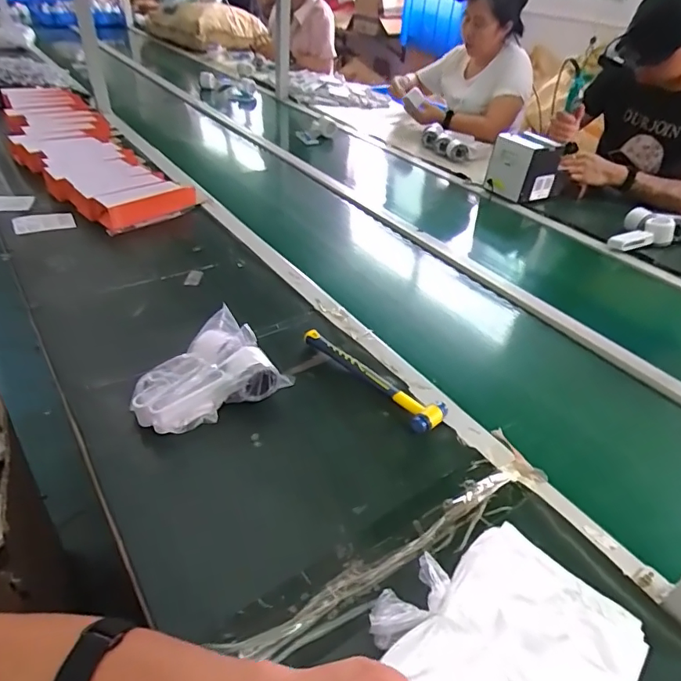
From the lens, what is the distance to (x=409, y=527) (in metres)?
0.54

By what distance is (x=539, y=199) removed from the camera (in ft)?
4.27

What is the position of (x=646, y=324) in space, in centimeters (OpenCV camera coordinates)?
(130.2, -6.8, 210.7)

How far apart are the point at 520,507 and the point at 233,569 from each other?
1.029 ft

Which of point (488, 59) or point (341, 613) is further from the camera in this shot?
point (488, 59)

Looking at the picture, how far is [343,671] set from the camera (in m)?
0.33

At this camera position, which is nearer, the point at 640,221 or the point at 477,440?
the point at 477,440

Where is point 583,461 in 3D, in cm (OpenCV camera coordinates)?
(31.9, 15.9, 64.8)

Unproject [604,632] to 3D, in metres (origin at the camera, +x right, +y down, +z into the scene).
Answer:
(0.217, 0.239, 0.405)

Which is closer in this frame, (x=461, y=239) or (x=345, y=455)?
(x=345, y=455)

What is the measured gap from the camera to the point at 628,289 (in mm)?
1965

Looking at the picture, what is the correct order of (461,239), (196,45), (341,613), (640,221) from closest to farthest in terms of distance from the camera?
(341,613), (640,221), (461,239), (196,45)

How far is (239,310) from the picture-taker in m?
0.82

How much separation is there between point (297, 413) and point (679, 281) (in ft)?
2.90

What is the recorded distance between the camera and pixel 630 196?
4.488 ft

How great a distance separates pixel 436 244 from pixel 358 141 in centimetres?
77.5

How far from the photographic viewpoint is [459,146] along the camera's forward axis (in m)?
1.53

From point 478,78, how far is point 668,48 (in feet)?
2.33

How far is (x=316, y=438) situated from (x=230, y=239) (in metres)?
0.57

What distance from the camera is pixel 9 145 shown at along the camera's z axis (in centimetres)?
125.4

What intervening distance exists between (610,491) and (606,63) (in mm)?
1198

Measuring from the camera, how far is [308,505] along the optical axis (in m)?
0.56

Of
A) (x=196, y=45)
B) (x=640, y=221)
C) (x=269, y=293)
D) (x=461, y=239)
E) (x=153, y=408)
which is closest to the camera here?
(x=153, y=408)
